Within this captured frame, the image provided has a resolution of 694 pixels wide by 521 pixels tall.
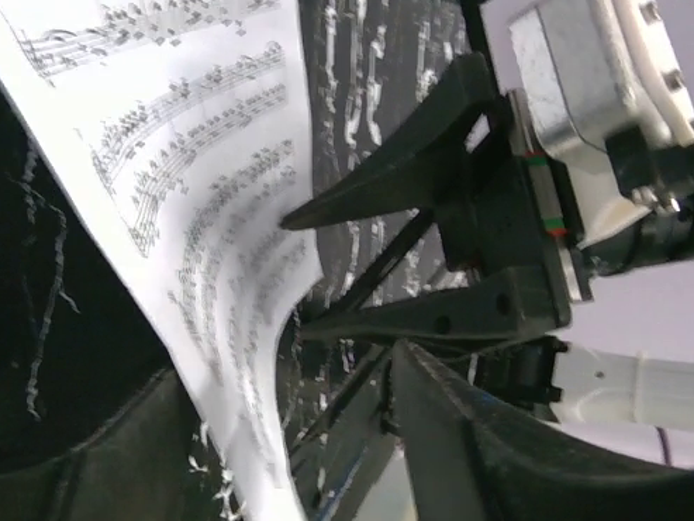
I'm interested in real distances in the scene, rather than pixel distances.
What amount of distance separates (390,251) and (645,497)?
28.2 centimetres

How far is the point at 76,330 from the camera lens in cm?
16.4

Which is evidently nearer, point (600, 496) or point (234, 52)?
point (600, 496)

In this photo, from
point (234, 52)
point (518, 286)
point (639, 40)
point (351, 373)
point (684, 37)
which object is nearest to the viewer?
point (639, 40)

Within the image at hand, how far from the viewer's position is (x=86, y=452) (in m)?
0.068

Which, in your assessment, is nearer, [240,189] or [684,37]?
[240,189]

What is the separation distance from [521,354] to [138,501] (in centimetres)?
47.7

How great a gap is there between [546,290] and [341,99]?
193 millimetres

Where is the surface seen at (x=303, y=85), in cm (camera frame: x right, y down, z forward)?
(-2.3, -9.0, 28.5)

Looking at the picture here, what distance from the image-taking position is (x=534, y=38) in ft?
0.488

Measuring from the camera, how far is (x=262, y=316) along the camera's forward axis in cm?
27.5

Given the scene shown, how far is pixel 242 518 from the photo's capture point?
0.293 meters

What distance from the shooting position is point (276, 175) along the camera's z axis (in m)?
0.271

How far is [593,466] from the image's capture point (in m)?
0.065

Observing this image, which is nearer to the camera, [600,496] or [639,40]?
[600,496]

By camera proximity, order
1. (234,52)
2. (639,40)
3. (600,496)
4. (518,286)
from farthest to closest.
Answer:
1. (234,52)
2. (518,286)
3. (639,40)
4. (600,496)

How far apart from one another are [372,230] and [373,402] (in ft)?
0.543

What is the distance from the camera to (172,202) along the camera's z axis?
0.657 ft

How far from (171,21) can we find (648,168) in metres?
0.154

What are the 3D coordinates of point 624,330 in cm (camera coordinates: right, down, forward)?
(38.2, 9.7, 78.4)

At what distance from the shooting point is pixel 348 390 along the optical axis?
42.3 centimetres

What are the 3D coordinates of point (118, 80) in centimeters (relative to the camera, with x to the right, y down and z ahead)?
(-7.1, -5.6, 16.9)

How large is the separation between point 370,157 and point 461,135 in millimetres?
42
